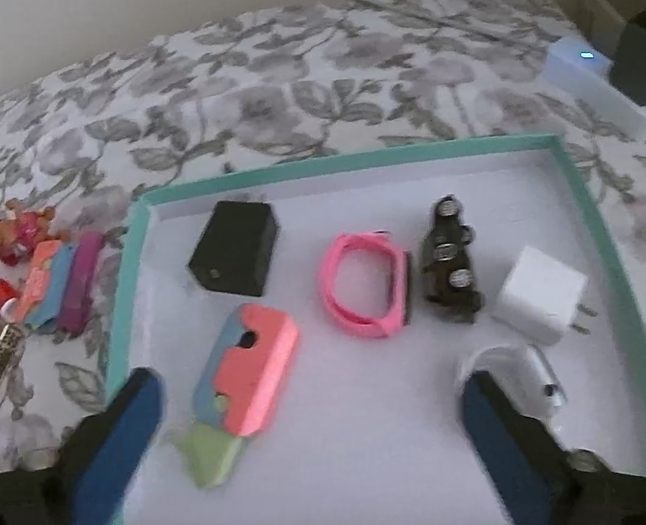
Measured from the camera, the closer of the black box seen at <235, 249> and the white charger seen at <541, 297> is the white charger.
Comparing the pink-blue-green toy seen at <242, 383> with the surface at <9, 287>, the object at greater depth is the surface at <9, 287>.
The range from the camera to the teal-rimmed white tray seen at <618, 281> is 20cm.
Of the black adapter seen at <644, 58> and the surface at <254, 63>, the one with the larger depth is the surface at <254, 63>.
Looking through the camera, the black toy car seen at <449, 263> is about 21cm away.
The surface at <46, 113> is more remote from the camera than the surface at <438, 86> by 10cm.
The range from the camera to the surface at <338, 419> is 21cm.
